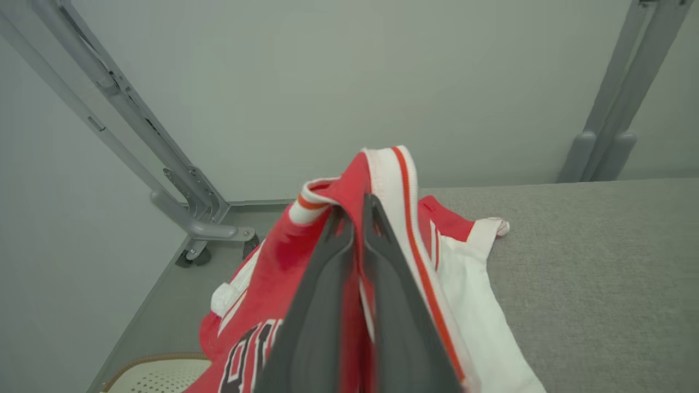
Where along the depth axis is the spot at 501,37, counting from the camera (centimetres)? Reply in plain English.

The estimated depth of the spot at 501,37 from the camera is 42.8 centimetres.

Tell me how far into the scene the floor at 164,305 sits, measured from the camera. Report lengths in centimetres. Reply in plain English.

Looking through the camera, the floor at 164,305 is about 73.7 centimetres away.

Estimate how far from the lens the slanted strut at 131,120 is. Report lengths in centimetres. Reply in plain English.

The distance from the camera to the slanted strut at 131,120 is 63.0 centimetres.

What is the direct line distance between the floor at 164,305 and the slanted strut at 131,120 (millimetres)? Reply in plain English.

The 3D distance between the floor at 164,305 and the slanted strut at 131,120 comes to 510 millimetres.

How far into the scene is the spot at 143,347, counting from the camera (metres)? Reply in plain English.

The spot at 143,347 sits 0.652 metres from the camera.

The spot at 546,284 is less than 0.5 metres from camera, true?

yes

